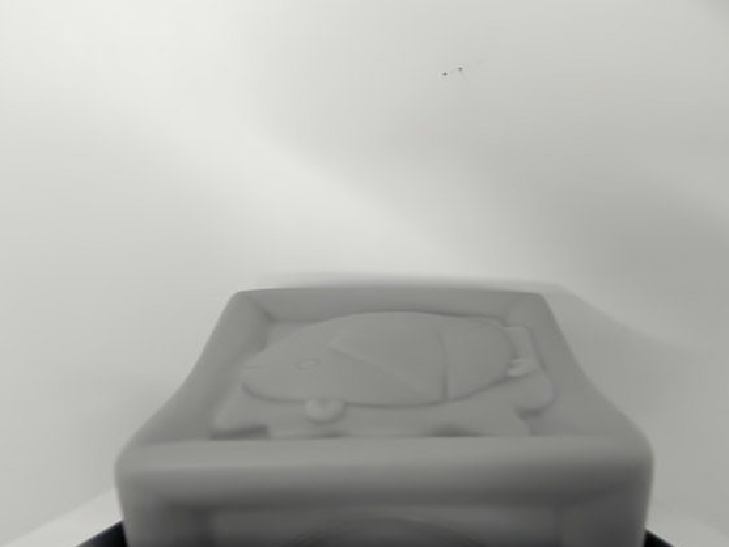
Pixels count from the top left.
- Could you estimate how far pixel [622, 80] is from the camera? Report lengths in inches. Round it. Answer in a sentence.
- The estimated depth of pixel [622, 80] from the camera is 4 inches.
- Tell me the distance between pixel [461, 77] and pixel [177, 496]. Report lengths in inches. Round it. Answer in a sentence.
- The estimated distance from pixel [177, 496] to pixel [461, 77] is 3 inches.
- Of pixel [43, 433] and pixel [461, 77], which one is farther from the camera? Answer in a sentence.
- Of pixel [461, 77] and pixel [43, 433], the one sitting further away is pixel [43, 433].
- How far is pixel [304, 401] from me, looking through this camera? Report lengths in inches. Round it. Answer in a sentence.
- Pixel [304, 401] has a depth from the camera of 3 inches.
